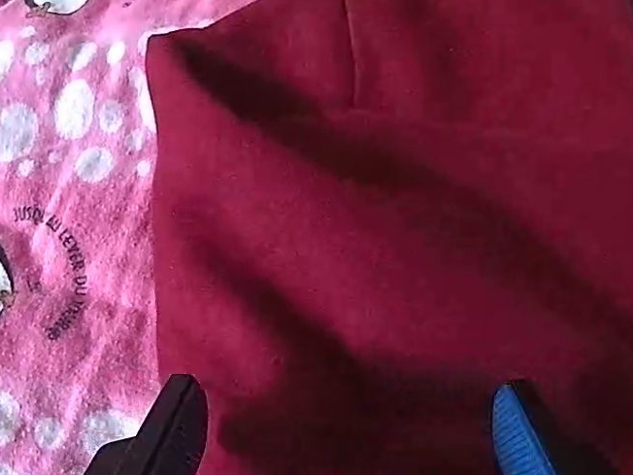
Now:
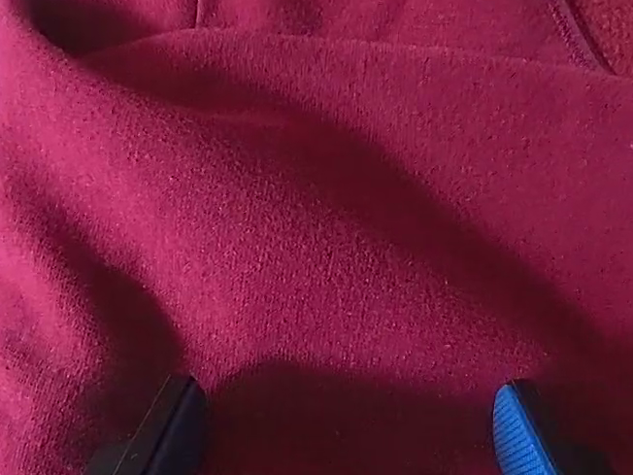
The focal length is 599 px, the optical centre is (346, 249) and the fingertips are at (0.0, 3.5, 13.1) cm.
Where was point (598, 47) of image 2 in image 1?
out of view
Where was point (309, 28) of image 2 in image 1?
[459, 114]
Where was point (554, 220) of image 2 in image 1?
out of view
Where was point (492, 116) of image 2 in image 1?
[617, 201]
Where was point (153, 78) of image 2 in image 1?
[328, 155]
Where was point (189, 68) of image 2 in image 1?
[361, 148]
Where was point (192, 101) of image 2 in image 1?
[366, 180]
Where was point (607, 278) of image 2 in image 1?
out of view
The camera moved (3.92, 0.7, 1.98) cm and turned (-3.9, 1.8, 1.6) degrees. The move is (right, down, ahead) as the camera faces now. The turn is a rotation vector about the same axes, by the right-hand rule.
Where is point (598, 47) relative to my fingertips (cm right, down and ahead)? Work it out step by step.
Match in image 1: out of view, so can't triangulate
Depth ~ 16.7 cm
Right of the camera ~ 7.8 cm
Down from the camera ~ -6.3 cm
From the fingertips = (right, down, depth) - fingertips = (7.8, -6.3, 16.7) - (0.0, 3.5, 13.1) = (7.8, -9.8, 3.6) cm
Between the fingers? no
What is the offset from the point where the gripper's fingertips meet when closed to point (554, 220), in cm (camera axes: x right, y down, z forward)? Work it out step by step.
Match in image 1: out of view, so can't triangulate
Depth ~ 14.5 cm
Right of the camera ~ 5.3 cm
Down from the camera ~ -0.7 cm
From the fingertips = (right, down, depth) - fingertips = (5.3, -0.7, 14.5) - (0.0, 3.5, 13.1) = (5.3, -4.2, 1.4) cm
Between the fingers? no
